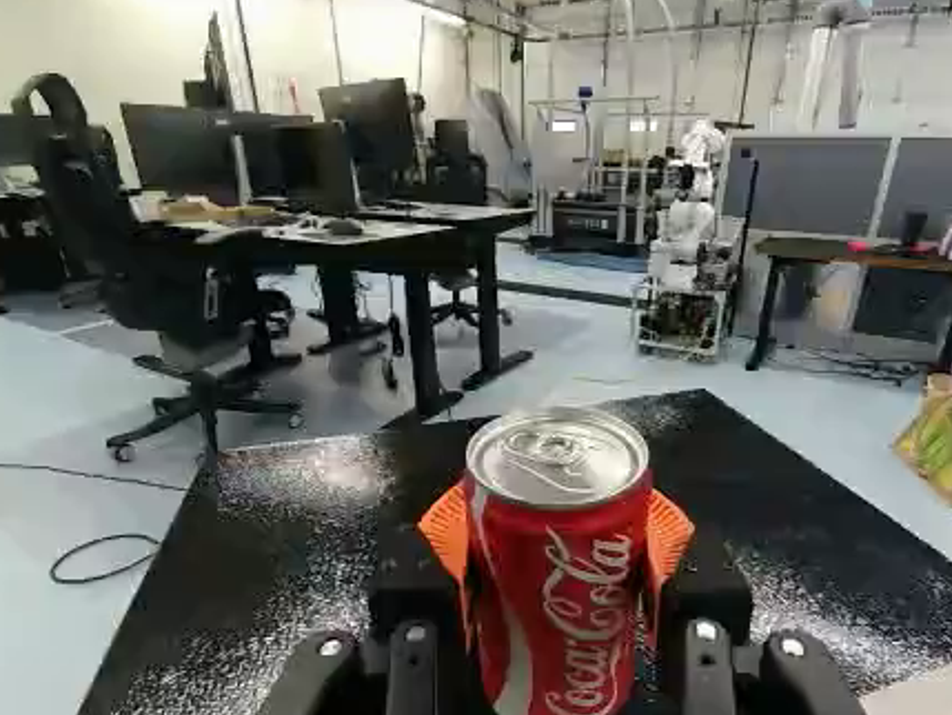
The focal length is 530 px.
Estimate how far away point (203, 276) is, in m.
1.577
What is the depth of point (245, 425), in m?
2.210
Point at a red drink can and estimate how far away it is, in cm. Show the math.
Pixel: (560, 476)
Edges: (480, 573), (635, 573)
Apparent size = 635 - 480 = 155 px
Real size ≈ 4.6 cm
Depth = focal length * real size / apparent size = 530 * 4.6 / 155 = 15.7 cm
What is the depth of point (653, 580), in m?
0.147
